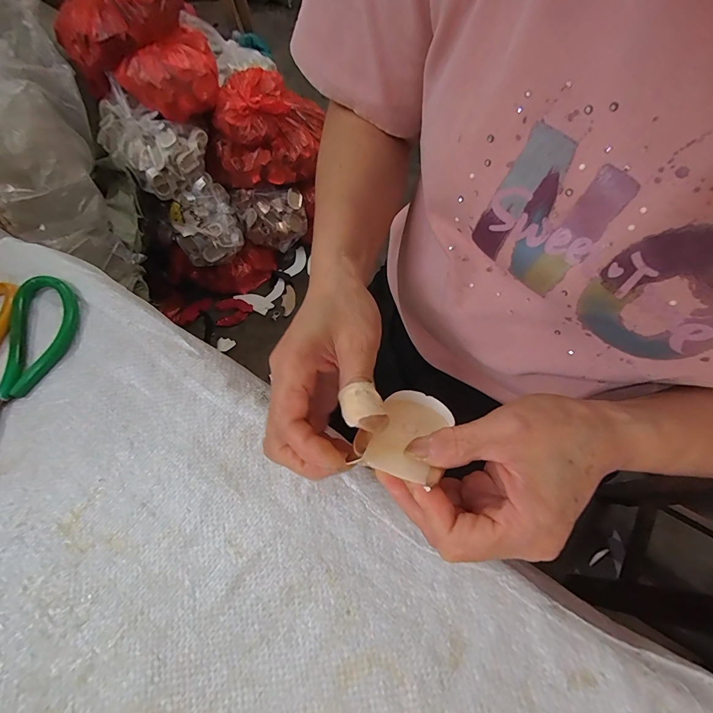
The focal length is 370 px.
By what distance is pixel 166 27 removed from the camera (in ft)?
2.679

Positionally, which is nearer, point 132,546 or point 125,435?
point 132,546

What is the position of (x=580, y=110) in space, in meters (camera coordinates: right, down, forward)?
(0.104, -0.114, 0.170)

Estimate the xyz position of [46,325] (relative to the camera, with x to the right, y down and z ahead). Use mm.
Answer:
(-249, -25, 295)

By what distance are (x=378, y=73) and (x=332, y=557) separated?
316 millimetres

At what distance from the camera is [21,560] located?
236 mm

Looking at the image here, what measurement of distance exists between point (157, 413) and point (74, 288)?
139mm

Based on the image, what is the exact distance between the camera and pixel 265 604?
223mm

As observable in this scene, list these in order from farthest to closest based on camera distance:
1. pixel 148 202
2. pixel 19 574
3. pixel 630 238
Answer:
pixel 148 202
pixel 19 574
pixel 630 238

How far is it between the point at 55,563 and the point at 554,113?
0.384 meters

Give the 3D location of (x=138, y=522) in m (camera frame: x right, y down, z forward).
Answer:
(-0.144, 0.109, 0.242)

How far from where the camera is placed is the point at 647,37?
0.477 ft

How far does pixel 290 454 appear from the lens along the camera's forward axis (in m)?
0.199

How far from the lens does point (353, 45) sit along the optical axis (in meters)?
0.236

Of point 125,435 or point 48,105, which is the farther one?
point 48,105

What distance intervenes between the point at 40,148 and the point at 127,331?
2.217 ft

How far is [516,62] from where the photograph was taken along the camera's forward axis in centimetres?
17.0

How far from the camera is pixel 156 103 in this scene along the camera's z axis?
2.691 feet

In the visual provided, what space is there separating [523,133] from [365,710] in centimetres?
31.8

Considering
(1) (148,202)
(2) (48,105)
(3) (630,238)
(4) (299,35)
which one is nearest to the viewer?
(3) (630,238)

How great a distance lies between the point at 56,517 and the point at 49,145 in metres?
0.782

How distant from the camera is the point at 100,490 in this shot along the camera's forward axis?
0.817ft
